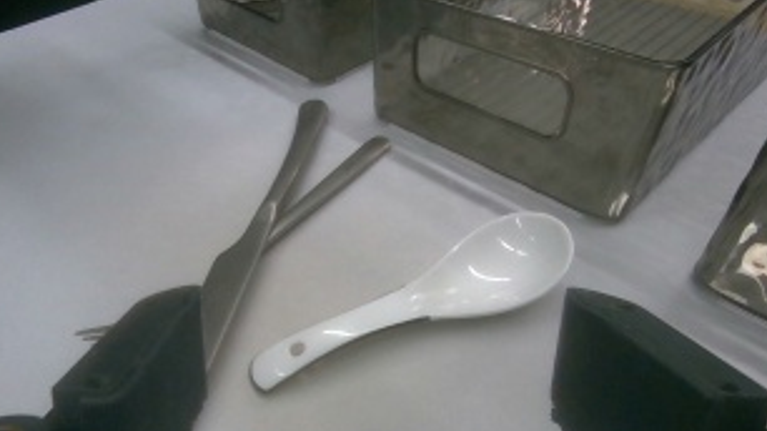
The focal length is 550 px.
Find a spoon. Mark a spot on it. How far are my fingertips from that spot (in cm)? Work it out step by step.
Where the fingertips would meet: pixel (373, 315), depth ≈ 11.2 cm
Spoon: pixel (505, 264), depth ≈ 22.4 cm
Ahead = object depth - fingertip depth = 22.4 - 11.2 = 11.2 cm
Right of the fingertips ≈ 6.3 cm
Down from the fingertips ≈ -1.4 cm
Total distance = √(ahead² + right² + down²) = √(11.2² + 6.3² + (-1.4)²) = 12.9 cm
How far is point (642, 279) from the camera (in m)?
0.226
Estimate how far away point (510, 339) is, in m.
0.210
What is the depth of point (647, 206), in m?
0.254
